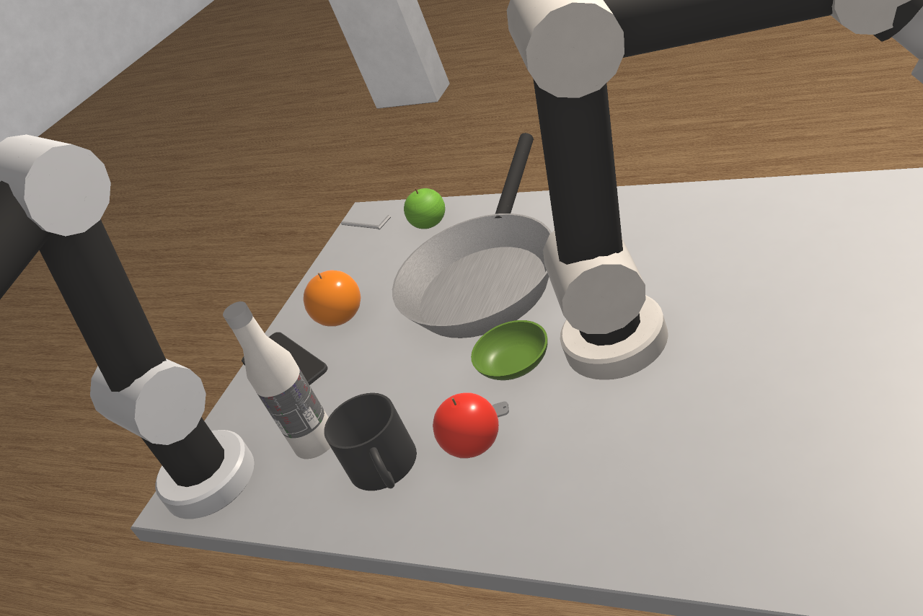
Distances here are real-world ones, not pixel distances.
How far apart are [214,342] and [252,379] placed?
168.1 cm

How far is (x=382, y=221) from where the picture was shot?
1750mm

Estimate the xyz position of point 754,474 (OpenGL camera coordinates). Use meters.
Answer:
(0.305, -0.174, -1.123)

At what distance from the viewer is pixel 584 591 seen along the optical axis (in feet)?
3.589

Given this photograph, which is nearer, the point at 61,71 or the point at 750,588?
the point at 750,588

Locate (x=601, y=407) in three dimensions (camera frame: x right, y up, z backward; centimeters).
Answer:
(16.5, -11.7, -127.3)

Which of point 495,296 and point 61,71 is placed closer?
point 495,296

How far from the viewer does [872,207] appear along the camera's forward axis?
4.524ft

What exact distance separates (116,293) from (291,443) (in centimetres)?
29.9

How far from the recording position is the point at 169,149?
4.026 m

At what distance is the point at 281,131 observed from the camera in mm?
3810

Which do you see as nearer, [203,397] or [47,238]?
[47,238]

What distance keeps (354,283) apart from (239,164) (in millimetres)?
2296

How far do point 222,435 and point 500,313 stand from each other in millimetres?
398

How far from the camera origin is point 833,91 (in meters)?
2.839

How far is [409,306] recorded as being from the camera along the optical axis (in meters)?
1.518

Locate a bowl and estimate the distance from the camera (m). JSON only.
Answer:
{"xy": [510, 350], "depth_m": 1.401}

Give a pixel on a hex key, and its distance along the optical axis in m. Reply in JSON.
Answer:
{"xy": [368, 226], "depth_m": 1.757}

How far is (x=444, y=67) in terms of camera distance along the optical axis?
3.756 metres
